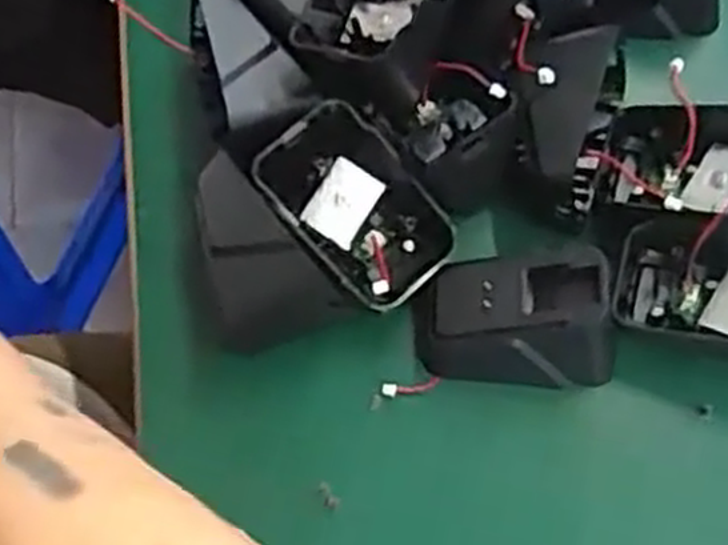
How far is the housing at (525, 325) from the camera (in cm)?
33.4
